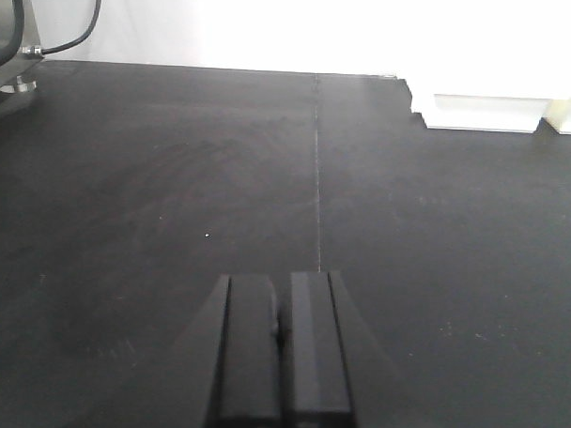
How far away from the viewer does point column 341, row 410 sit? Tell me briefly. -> 72 millimetres.
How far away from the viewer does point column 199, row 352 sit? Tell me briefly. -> 84 millimetres.
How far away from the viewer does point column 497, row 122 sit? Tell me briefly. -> 562 millimetres.
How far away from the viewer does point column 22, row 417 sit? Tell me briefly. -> 251 millimetres.
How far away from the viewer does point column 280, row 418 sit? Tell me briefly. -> 74 millimetres.
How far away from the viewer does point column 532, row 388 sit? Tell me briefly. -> 278 millimetres.
